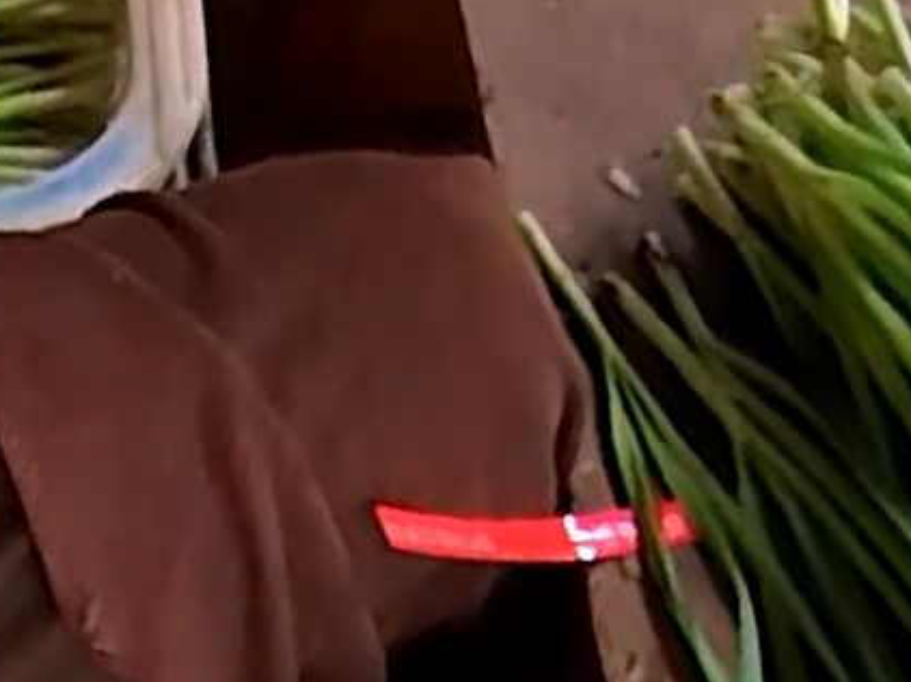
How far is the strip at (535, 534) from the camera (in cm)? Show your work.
Edge pixels: (381, 536), (695, 534)
Physical size ~ 7.9 cm
Apparent size = sqrt((695 - 381)**2 + (536 - 534)**2) = 314 px
Focal length ~ 1660 px
Depth = focal length * physical size / apparent size = 1660 * 7.9 / 314 = 41.8 cm
